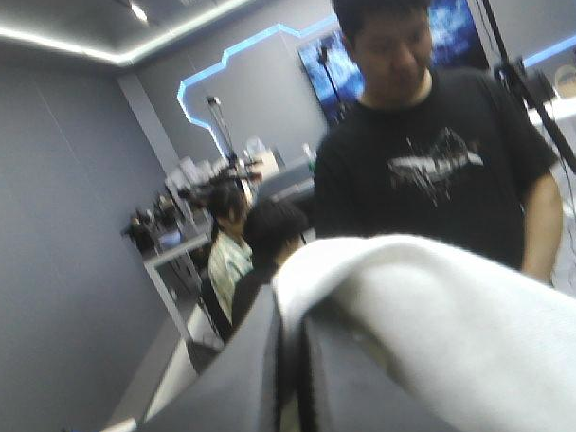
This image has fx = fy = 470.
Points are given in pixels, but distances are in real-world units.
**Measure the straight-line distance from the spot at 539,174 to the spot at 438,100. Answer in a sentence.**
Measured in 3D, the distance from the spot at 539,174 to the spot at 438,100 is 244 mm.

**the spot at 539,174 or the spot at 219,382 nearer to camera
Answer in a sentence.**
From the camera's viewpoint, the closer of the spot at 539,174 and the spot at 219,382 is the spot at 219,382.

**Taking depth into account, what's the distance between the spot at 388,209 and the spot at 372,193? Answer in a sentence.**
The real-world distance between the spot at 388,209 and the spot at 372,193 is approximately 43 mm.

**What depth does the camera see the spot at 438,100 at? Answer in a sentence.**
The spot at 438,100 has a depth from the camera of 843 mm.

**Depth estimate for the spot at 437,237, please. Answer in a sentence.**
From the lens, the spot at 437,237 is about 882 mm away.

